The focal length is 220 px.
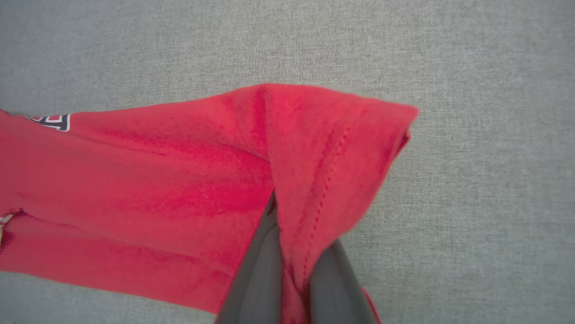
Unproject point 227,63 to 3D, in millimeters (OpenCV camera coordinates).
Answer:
(-40, -68, 153)

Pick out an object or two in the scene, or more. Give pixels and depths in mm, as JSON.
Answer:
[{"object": "garment", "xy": [180, 179], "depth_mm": 145}]

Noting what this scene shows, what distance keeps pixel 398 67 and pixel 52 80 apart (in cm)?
28.1

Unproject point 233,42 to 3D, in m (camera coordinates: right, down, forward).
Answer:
(-0.037, -0.083, 0.154)

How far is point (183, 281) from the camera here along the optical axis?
14.7cm

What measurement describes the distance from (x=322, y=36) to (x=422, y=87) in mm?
70

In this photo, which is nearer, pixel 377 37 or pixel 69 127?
pixel 377 37

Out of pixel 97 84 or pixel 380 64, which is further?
pixel 97 84

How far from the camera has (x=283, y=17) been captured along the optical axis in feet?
0.493

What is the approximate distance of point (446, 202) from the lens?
0.396ft

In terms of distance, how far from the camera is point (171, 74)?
0.160 m

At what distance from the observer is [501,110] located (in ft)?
0.397

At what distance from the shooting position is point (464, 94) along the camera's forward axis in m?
0.125

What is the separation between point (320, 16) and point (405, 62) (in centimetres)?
6.3

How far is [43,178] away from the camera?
0.167m

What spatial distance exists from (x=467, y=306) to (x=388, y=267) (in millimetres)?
46

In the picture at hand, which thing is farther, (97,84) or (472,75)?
(97,84)

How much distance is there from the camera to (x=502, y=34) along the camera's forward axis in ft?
0.413
